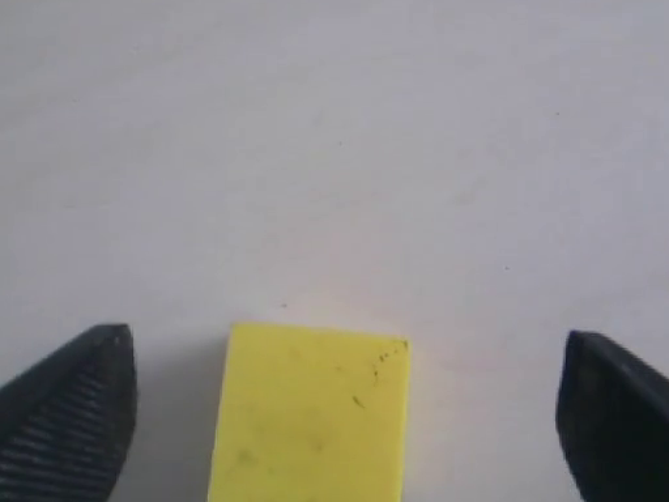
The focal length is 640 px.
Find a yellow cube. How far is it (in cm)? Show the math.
Position in the image: (311, 425)
Edge pixels: (218, 419), (402, 441)
Size in pixels = sqrt((402 - 218)^2 + (441 - 419)^2) = 185 px
True size: about 5.7 cm
Depth = focal length * true size / size in pixels = 640 * 5.7 / 185 = 19.7 cm
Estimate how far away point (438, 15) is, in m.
0.284
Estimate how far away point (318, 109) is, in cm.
28.1
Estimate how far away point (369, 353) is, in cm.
20.1
